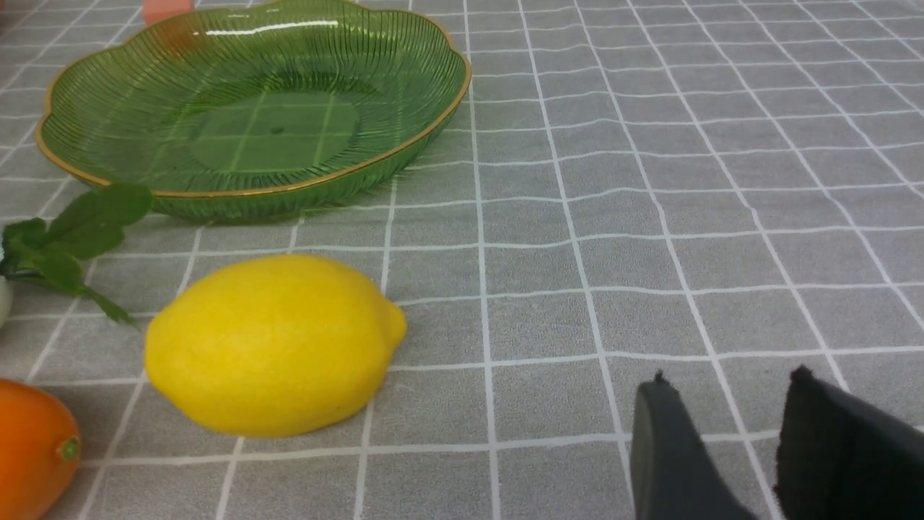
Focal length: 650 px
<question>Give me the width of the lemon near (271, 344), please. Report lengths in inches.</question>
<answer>Around 3.4 in, I'd say.</answer>
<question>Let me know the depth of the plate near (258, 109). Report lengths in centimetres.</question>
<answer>Estimated at 43.8 cm.</answer>
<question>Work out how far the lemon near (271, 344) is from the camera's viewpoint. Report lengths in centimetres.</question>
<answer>Roughly 21.6 cm.</answer>
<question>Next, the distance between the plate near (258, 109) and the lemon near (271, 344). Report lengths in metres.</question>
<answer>About 0.270 m apart.</answer>
